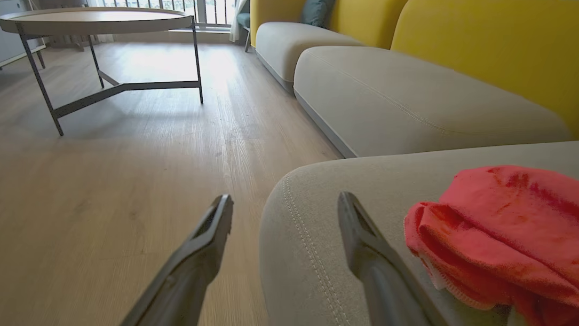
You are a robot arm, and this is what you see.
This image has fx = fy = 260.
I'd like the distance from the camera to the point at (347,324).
The camera is 9.0 inches from the point at (347,324).
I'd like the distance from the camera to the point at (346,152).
The camera is 39.6 inches from the point at (346,152).
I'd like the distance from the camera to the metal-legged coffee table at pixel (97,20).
The camera is 36.0 inches from the metal-legged coffee table at pixel (97,20).
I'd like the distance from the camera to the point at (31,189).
The camera is 32.1 inches from the point at (31,189).
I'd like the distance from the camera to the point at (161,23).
The camera is 41.1 inches from the point at (161,23).
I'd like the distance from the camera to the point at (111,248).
The camera is 26.1 inches from the point at (111,248).
